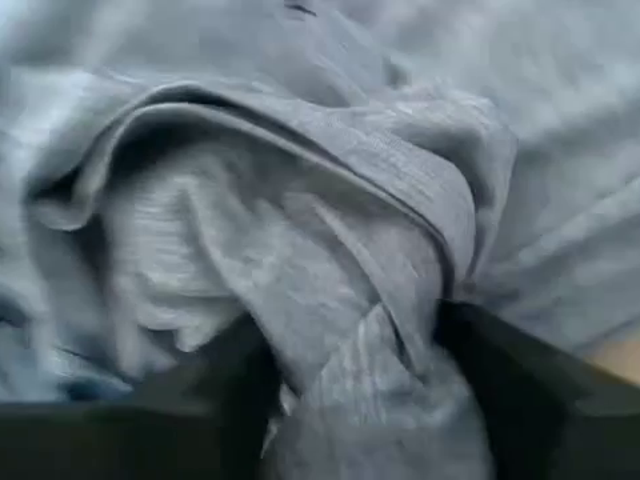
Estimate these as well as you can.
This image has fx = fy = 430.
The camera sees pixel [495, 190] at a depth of 11 centimetres.
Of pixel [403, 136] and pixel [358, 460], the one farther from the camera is pixel [403, 136].
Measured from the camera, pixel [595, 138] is 12 centimetres away.
